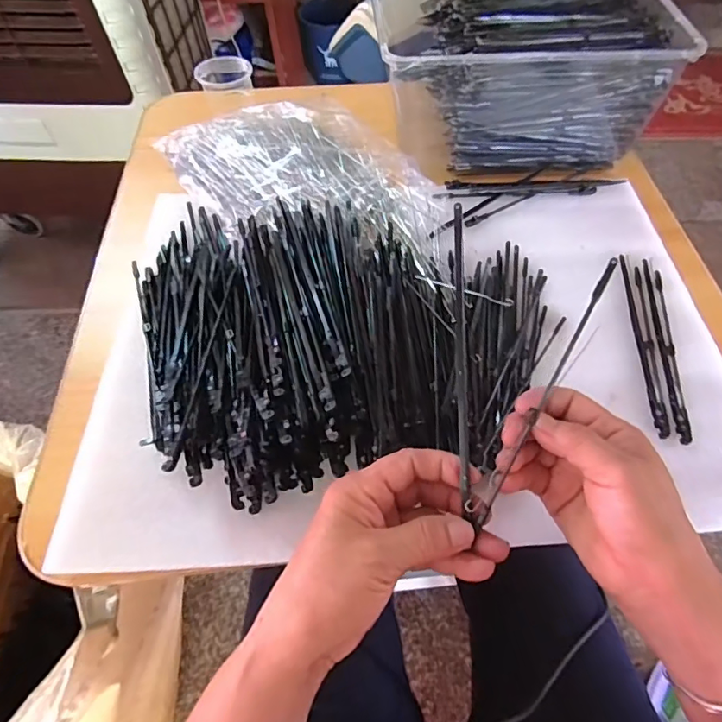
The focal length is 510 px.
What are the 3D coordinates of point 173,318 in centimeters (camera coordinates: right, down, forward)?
(-15.1, -3.6, 41.9)

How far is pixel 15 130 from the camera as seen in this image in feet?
3.859

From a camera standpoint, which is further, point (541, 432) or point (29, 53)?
point (29, 53)

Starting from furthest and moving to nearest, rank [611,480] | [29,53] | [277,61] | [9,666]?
1. [277,61]
2. [29,53]
3. [9,666]
4. [611,480]

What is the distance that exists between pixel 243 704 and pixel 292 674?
0.025m

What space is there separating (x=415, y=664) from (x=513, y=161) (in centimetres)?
87.1

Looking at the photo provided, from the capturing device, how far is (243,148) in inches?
20.70

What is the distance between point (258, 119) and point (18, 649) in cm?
86.7

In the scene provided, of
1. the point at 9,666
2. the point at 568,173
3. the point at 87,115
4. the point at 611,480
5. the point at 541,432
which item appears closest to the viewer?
the point at 611,480

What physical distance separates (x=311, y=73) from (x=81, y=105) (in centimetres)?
103.8

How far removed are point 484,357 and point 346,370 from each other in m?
0.123

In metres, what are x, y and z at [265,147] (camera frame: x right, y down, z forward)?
(-0.097, -0.222, 0.522)

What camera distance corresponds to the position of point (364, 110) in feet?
2.167

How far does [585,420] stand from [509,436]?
0.162 feet

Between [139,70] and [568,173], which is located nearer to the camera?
[568,173]

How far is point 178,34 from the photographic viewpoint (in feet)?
3.674

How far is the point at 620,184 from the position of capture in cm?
52.7

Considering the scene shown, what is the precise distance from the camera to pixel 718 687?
0.253 meters

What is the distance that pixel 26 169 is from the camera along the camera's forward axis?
4.275ft

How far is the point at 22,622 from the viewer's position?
0.840 m

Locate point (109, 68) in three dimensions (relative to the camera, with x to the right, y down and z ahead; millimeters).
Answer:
(-498, -584, 1015)

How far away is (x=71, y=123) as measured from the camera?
1.157 metres

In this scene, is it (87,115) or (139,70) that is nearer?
(139,70)
